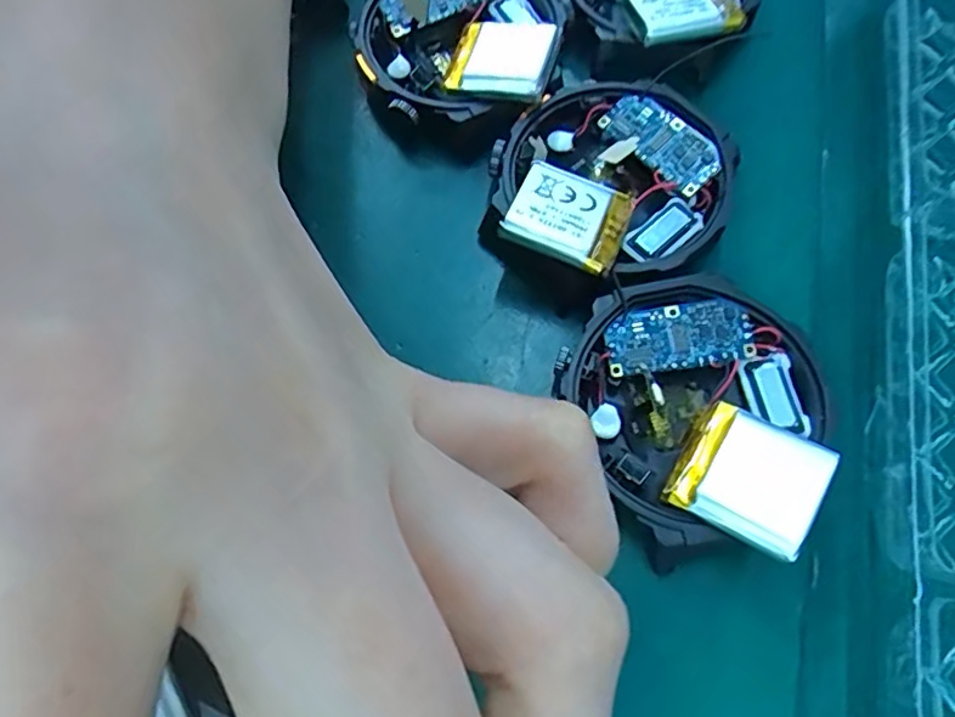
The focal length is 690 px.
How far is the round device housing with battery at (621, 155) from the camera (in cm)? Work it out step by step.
Endpoints: (489, 161), (739, 161)
Real span ≈ 5.3 cm
Span in pixels = 739 - 489 = 250 px
Depth = focal length · real span / span in pixels = 690 · 5.3 / 250 = 14.6 cm
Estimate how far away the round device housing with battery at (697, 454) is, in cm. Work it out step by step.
Endpoints: (671, 279), (671, 562)
Real span ≈ 5.2 cm
Span in pixels = 562 - 279 = 283 px
Depth = focal length · real span / span in pixels = 690 · 5.2 / 283 = 12.7 cm
